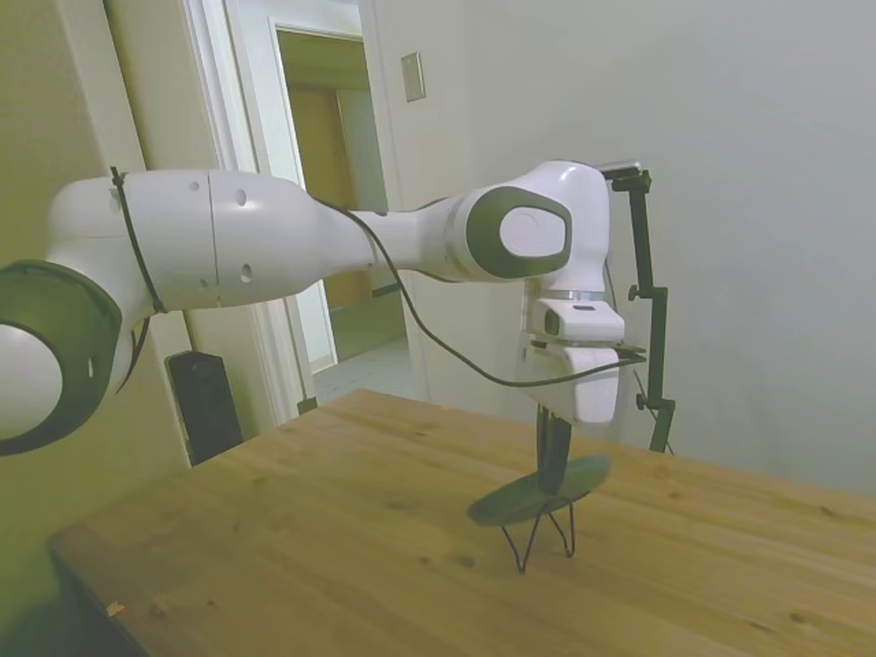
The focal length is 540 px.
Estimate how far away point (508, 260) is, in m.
0.493
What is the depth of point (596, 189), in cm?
53.5
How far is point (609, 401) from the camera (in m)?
0.491
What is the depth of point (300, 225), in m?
0.422
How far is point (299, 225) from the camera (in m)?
0.421
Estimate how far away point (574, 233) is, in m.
0.529
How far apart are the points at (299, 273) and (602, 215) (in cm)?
30.4
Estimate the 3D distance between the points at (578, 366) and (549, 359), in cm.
8.3
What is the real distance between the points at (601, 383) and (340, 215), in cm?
29.7
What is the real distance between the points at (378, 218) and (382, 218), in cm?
0.5
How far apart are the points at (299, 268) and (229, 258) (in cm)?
5.5
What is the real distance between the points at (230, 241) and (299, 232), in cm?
5.2
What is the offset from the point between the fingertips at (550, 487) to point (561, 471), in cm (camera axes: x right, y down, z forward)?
0.9, -2.2, -1.3
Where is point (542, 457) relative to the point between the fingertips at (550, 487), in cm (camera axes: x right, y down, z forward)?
-1.0, -3.4, -0.3
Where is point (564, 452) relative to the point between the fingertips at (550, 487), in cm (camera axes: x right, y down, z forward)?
1.1, -4.4, -1.9
